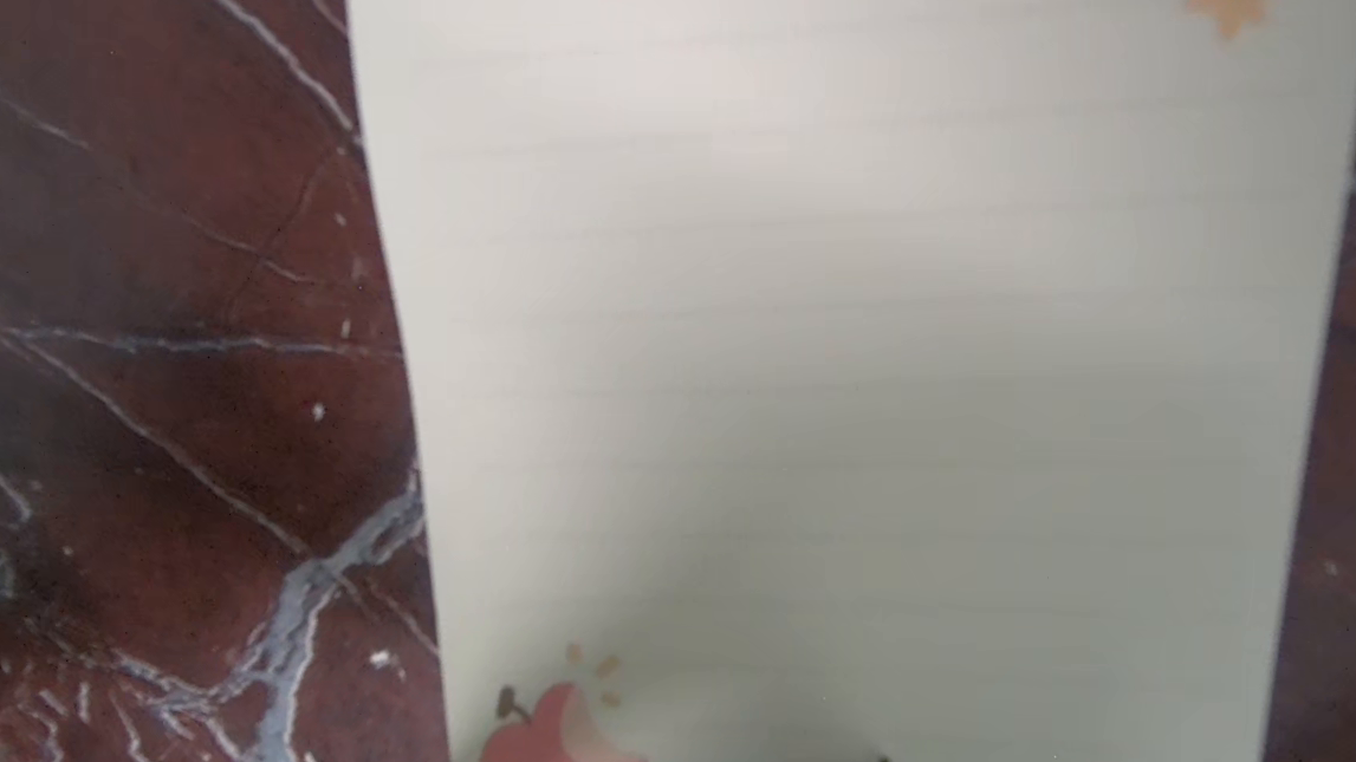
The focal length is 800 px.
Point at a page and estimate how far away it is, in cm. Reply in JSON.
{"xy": [858, 106], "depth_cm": 7.6}
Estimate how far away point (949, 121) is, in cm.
7.5
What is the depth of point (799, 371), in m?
0.08
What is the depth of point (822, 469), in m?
0.09
